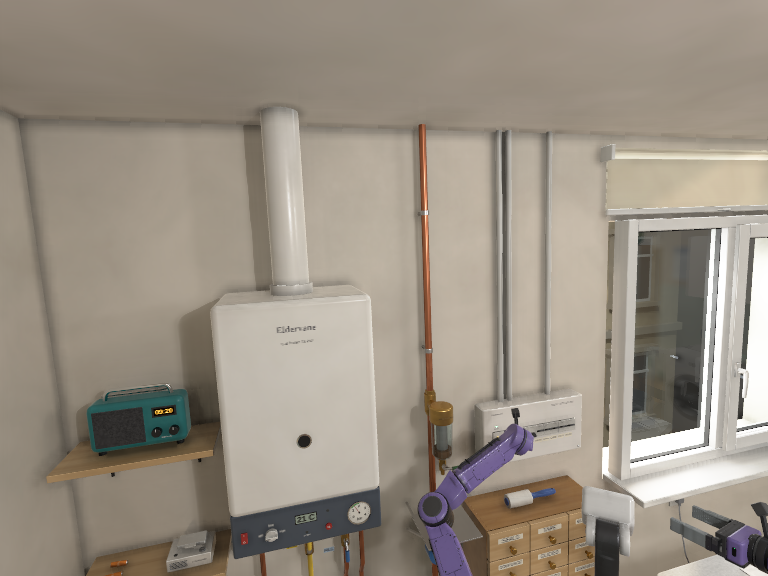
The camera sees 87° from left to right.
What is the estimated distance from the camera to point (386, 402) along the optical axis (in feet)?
5.058

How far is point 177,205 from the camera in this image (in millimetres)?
1284

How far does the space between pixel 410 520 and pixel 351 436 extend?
2.226 feet

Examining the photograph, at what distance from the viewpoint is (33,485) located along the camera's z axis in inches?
43.34

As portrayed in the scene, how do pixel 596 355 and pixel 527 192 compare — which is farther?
pixel 596 355

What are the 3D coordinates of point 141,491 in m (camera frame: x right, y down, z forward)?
(-0.806, 0.676, 1.348)

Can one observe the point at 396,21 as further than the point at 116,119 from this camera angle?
No

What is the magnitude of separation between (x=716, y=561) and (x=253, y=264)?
6.559ft

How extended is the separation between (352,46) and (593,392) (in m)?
1.685

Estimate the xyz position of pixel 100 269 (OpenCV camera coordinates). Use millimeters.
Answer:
(-872, -57, 1248)

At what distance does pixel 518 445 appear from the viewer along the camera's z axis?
4.046 ft

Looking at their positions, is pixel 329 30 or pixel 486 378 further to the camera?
pixel 486 378

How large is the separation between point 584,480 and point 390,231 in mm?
1437

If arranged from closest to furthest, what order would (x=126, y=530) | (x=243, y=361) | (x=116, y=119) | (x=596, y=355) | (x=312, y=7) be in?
(x=312, y=7) → (x=243, y=361) → (x=116, y=119) → (x=126, y=530) → (x=596, y=355)

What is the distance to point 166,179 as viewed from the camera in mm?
1268

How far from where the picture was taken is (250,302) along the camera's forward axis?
1.103 metres

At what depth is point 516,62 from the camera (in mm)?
918

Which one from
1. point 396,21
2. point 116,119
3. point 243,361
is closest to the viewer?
point 396,21

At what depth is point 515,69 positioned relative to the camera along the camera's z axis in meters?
0.958

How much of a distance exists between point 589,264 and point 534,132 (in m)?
0.596

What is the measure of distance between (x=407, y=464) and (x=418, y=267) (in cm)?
77.5

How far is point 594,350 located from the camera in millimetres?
1770

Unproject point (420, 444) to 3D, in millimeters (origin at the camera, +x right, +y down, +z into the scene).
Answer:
(144, 617, 1598)
